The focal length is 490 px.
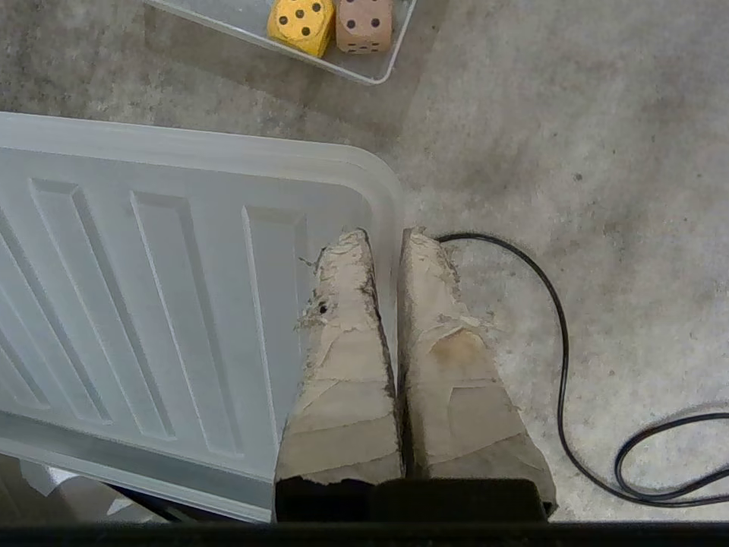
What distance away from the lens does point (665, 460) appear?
0.564 m

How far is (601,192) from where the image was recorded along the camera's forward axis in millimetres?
497

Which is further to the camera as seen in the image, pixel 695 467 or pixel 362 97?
pixel 695 467

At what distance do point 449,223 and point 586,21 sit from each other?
0.742 ft

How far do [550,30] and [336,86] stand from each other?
209 millimetres

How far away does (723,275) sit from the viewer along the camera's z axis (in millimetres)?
520

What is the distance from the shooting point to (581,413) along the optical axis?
547 mm

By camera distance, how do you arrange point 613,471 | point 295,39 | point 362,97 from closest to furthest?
point 295,39 < point 362,97 < point 613,471

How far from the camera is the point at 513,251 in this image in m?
0.504

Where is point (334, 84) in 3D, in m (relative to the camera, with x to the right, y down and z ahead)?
(-0.030, -0.183, 0.471)

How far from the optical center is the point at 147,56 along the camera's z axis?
1.518 feet

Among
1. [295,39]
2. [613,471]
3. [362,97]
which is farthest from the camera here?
[613,471]

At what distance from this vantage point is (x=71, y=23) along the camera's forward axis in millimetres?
455

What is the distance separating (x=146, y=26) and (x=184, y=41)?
0.039m

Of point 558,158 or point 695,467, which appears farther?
point 695,467

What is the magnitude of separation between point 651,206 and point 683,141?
67 mm

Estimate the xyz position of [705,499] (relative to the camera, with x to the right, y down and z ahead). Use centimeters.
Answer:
(39.5, 26.2, 57.6)

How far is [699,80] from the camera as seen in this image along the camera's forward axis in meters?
0.478

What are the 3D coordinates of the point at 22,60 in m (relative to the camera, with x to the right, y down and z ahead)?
(-0.338, -0.210, 0.461)

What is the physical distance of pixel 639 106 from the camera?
1.578ft

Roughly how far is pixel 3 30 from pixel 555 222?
22.79 inches

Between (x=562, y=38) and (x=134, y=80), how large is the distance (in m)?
0.415

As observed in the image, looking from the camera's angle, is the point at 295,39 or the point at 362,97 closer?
the point at 295,39
